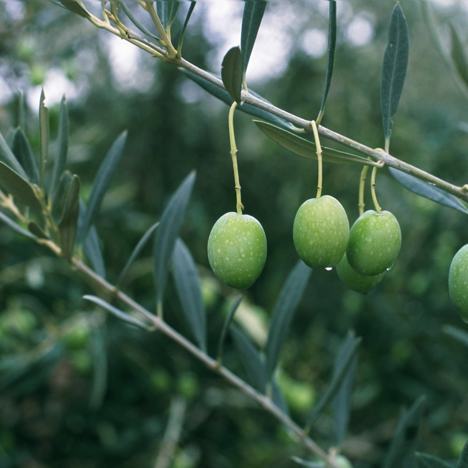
Where along the depth axis is the narrow green leaf near (393, 69), counting from the camera in centimeters?
23.4

Where along the depth axis is the olive leaf near (309, 147), counting from the camera in centimeters?
21.0

Where along the depth axis is the olive stem near (234, 159), counting from the camera in centimeters?
21.5

Where along the depth axis is the point at (363, 236), counting from the camera in centimeters?
22.1

Where along the depth axis is the point at (463, 267), counting from the camera in centimeters?
21.5

Where along the depth axis is the point at (322, 220), counting from the camera in centimeters?
21.3

For this image, determine the depth of the point at (392, 234). (Unit: centimeters)
22.1

